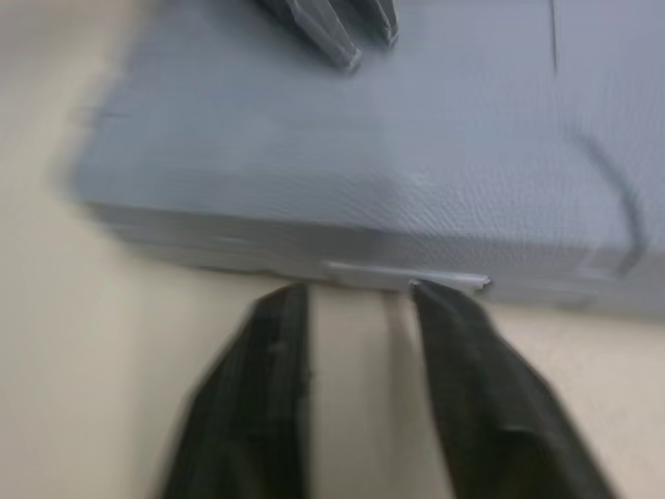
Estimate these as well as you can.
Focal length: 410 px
Question: Can you tell how far the spot at pixel (456, 318) is from the camera? Round it. Spell it out.
Answer: Seven centimetres

Question: More than 5 centimetres between the camera and the small latch at (404, 277)? Yes or no?
Answer: Yes

Question: Let me know the depth of the spot at pixel (636, 113). Round it. Spell it out.
Answer: Nine centimetres

Question: What's the distance from my viewpoint to the spot at pixel (369, 153)? Round it. Spell it out.
Answer: Ten centimetres

Question: Now find how far the small latch at (404, 277) is from the spot at pixel (369, 153). Round it. Spell it out.
Answer: Three centimetres

Question: Given 20 centimetres, is the spot at pixel (614, 113) nearer the camera than that? Yes or no?
Answer: Yes

